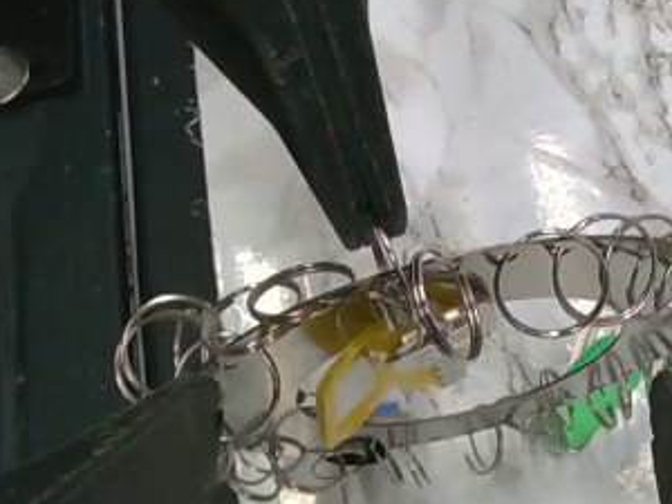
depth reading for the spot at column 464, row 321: 172 millimetres
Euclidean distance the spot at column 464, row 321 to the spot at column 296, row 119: 56 millimetres
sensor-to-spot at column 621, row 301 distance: 190 millimetres
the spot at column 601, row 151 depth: 345 millimetres
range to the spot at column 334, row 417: 185 millimetres
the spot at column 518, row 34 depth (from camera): 374 millimetres
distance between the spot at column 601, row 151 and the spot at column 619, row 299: 170 millimetres
